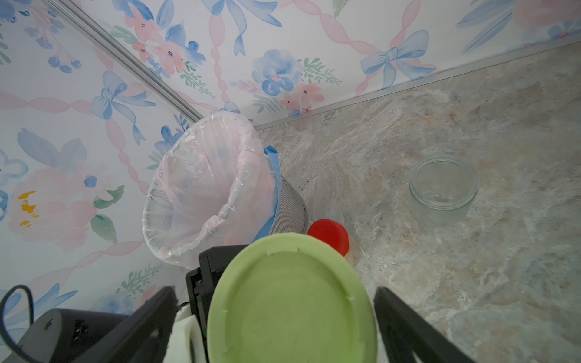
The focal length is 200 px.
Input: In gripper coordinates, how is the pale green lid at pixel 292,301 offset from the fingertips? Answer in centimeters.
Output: 0.6cm right; 0.4cm down; 0.1cm forward.
